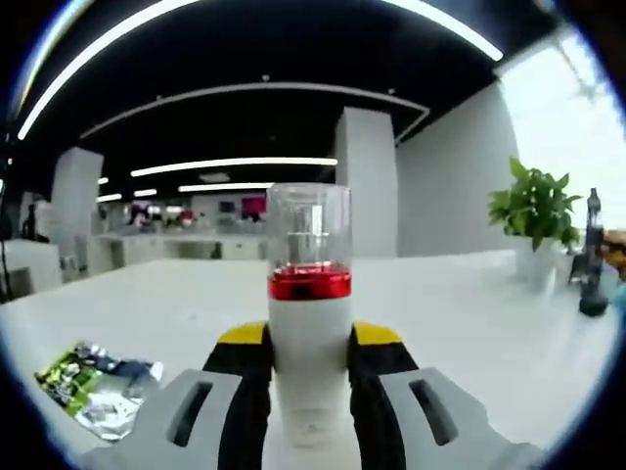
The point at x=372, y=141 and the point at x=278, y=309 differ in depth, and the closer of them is the point at x=278, y=309.
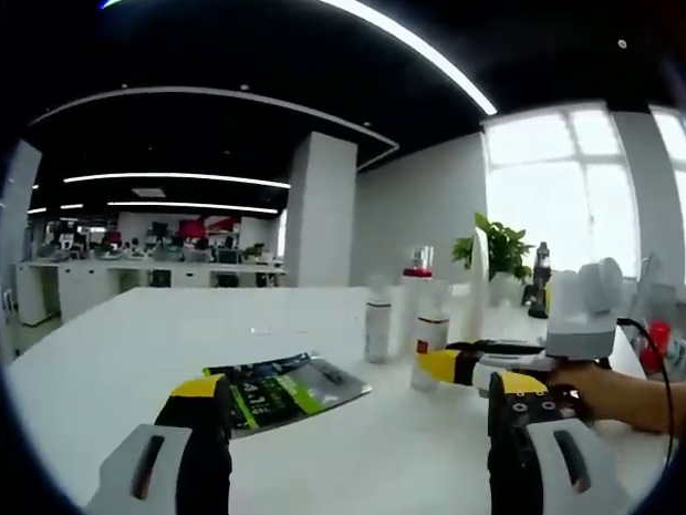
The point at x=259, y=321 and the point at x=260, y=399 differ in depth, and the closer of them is the point at x=260, y=399.
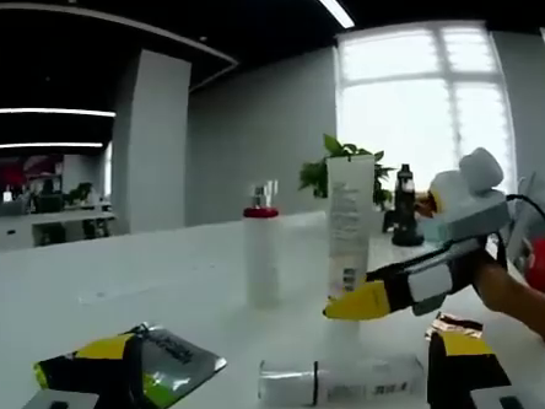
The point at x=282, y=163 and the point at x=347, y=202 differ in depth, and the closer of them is the point at x=347, y=202.
